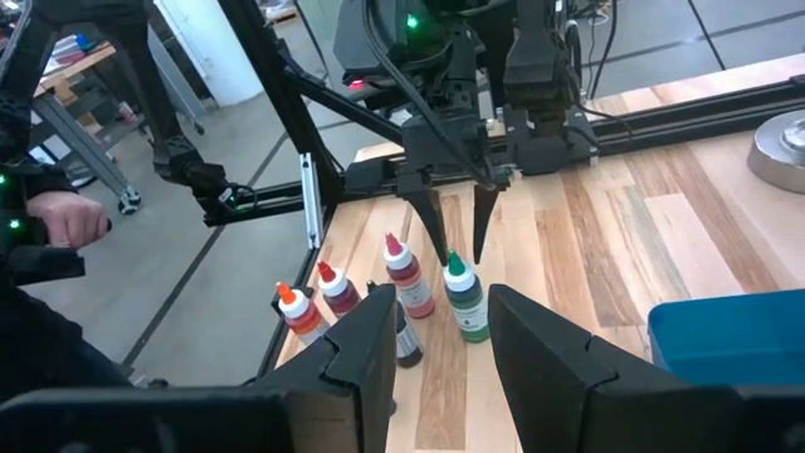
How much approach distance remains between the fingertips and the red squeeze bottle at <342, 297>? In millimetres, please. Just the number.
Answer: 280
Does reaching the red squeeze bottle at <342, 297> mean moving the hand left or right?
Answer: left
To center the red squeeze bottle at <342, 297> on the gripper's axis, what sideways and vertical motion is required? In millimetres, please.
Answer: left: 75; down: 162
